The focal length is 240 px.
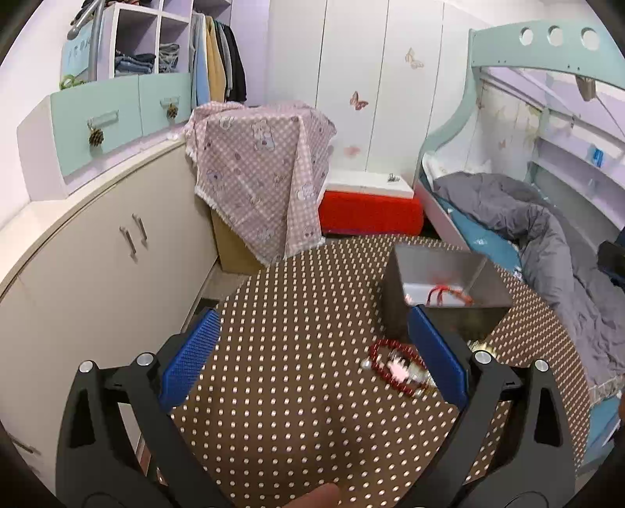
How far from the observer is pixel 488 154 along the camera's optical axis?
141.3cm

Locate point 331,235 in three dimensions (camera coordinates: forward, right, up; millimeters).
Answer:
(1578, 117, 44)

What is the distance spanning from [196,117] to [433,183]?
4.373 feet

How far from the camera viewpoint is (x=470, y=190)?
1169 mm

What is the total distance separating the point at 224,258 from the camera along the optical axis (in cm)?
121.1

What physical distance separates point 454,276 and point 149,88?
101.7 centimetres

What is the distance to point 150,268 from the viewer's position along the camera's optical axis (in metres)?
0.654

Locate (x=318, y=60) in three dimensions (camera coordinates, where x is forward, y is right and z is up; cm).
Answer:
(120.0, 3.2, 113.1)

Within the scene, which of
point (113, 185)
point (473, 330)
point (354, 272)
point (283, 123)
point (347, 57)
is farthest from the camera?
point (347, 57)

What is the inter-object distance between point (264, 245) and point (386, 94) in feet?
3.966

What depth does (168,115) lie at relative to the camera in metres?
0.741

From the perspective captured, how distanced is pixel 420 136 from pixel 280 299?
1610 millimetres

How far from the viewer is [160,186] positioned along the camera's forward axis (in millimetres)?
679

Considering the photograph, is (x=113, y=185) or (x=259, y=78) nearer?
(x=113, y=185)

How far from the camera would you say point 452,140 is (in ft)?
4.635

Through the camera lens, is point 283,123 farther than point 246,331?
Yes

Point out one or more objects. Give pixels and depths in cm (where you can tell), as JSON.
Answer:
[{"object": "red bench", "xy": [372, 211], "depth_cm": 142.3}, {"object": "cream cabinet", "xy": [97, 266]}, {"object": "box", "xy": [437, 269], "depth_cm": 28.2}, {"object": "red bead bracelet", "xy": [394, 365]}]

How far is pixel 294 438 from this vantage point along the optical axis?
15.0 centimetres
